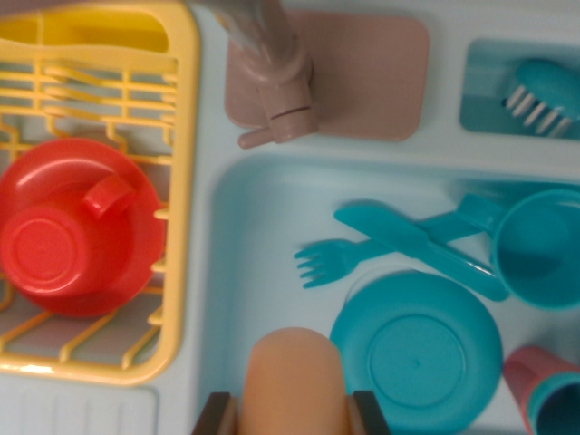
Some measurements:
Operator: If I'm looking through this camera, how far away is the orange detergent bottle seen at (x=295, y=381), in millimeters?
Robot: roughly 152 mm
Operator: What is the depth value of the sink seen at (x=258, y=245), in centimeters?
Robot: roughly 32 cm
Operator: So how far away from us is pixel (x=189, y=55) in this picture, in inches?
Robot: roughly 10 in
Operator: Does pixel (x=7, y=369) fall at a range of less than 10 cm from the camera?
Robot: no
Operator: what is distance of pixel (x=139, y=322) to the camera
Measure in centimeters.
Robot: roughly 31 cm
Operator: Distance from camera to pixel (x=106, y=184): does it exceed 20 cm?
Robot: yes
